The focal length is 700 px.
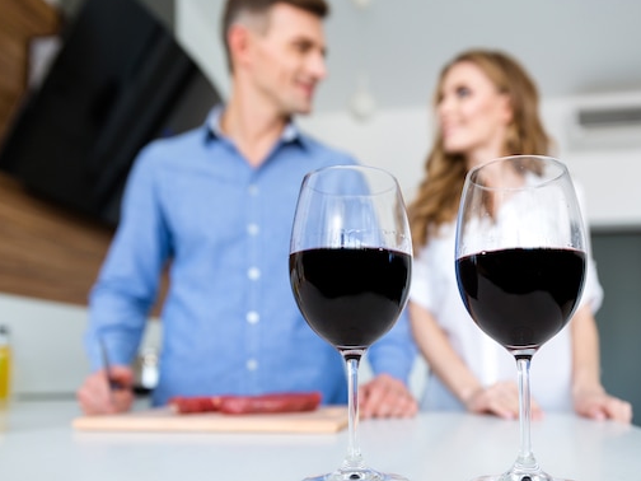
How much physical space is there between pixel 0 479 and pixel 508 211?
1.50 feet

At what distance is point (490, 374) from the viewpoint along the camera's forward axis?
1.54m

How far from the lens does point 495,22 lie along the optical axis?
154 inches

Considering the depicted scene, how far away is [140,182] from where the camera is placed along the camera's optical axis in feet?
5.43

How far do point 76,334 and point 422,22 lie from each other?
2581mm

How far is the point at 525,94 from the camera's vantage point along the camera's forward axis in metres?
1.81

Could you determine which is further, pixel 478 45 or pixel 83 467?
pixel 478 45

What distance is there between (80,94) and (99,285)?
78 cm

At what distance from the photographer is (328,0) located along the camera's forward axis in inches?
143

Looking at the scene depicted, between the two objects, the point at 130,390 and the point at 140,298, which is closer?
the point at 130,390

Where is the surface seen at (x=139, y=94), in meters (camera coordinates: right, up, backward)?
(-0.61, 0.49, -2.33)

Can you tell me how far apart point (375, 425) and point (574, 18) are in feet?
11.4

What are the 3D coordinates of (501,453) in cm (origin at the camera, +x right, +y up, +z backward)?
(18, -21, -68)

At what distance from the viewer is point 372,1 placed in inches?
143

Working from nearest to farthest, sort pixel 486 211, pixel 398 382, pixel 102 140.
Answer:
1. pixel 486 211
2. pixel 398 382
3. pixel 102 140

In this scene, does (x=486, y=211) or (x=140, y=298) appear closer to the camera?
(x=486, y=211)

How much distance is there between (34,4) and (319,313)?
197 centimetres

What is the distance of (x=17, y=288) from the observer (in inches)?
79.4

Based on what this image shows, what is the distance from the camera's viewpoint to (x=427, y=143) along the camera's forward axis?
525 cm

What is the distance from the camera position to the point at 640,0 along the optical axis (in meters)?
3.63

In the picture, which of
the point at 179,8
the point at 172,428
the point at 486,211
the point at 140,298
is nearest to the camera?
the point at 486,211

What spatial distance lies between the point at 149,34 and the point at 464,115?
111cm

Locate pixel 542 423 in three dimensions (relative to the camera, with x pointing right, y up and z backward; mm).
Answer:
(308, -254, -975)
